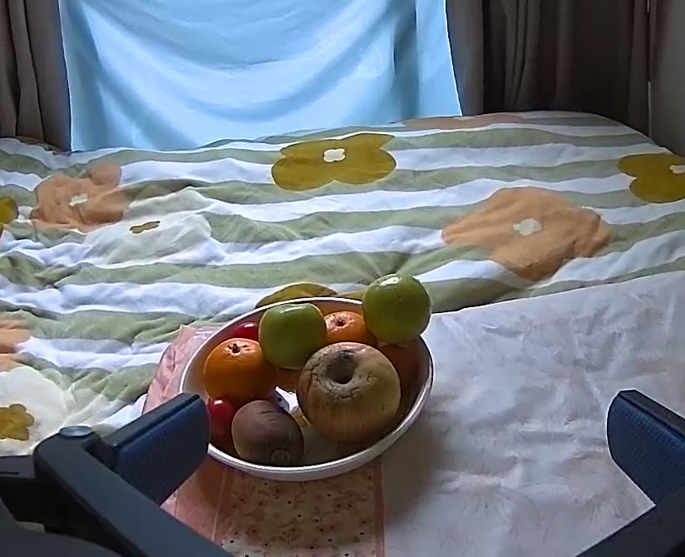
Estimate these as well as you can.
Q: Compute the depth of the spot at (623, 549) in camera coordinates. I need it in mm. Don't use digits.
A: Sixty-five millimetres.
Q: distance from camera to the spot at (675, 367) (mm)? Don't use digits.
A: Four hundred seventy-two millimetres.
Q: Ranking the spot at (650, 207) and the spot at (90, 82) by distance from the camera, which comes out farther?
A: The spot at (90, 82).
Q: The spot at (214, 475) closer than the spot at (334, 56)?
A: Yes.
